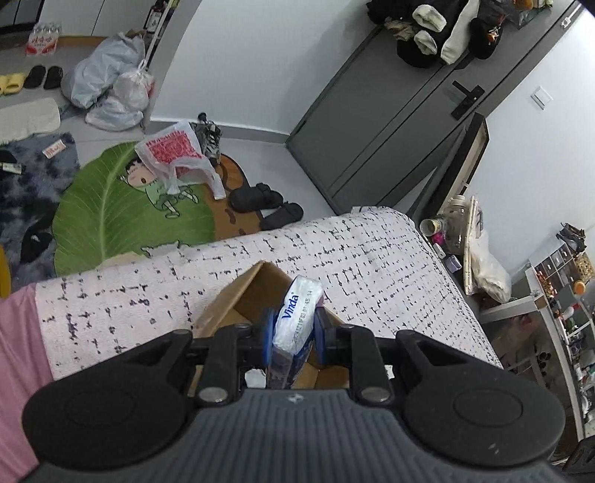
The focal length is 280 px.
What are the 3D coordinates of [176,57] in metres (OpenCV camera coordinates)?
(-0.455, -0.732, 0.805)

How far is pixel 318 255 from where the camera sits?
440 mm

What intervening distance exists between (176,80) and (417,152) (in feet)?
3.65

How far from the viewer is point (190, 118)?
1.12m

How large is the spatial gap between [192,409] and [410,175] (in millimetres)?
1337

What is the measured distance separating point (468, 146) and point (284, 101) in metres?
0.99

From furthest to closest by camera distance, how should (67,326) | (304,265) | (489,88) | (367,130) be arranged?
(367,130) → (489,88) → (304,265) → (67,326)

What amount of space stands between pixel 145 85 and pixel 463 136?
1.20 metres

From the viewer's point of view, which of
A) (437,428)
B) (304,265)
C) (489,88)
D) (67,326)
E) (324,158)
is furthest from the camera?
(324,158)

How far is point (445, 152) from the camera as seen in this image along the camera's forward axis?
1.06 m

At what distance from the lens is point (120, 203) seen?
30.10 inches

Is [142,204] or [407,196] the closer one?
[142,204]

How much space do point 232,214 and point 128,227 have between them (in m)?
0.40

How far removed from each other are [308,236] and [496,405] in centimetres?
41.0

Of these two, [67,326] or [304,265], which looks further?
[304,265]

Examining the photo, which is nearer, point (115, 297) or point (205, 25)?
point (115, 297)

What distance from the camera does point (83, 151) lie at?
2.533 feet

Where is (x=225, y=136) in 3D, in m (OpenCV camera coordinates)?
(-0.360, -0.575, 1.323)

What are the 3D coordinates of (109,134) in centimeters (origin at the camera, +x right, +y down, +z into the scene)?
(-76.5, -46.7, 88.3)

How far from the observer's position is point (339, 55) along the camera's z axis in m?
1.20

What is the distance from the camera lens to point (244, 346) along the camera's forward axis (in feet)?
0.31

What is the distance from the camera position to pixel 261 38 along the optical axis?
3.019 ft

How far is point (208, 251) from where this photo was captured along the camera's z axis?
0.33m
